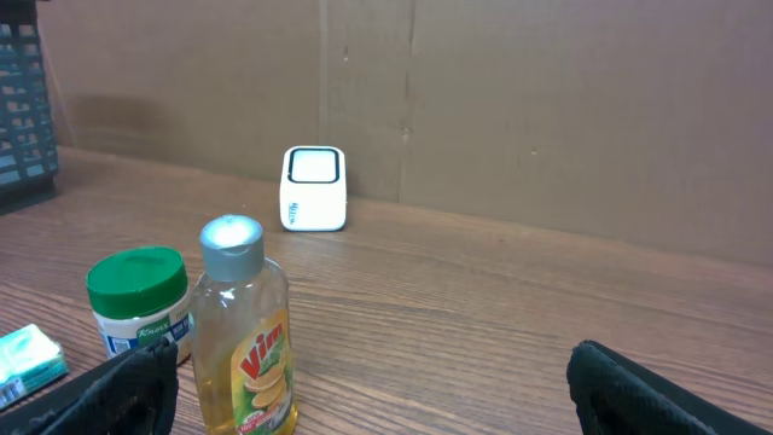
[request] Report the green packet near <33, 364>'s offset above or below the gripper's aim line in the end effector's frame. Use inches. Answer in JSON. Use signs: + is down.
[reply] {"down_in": 5.8}
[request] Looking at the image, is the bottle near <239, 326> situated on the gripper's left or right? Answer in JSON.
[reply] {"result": "left"}
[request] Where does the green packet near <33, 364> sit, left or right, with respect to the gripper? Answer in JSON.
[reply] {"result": "left"}
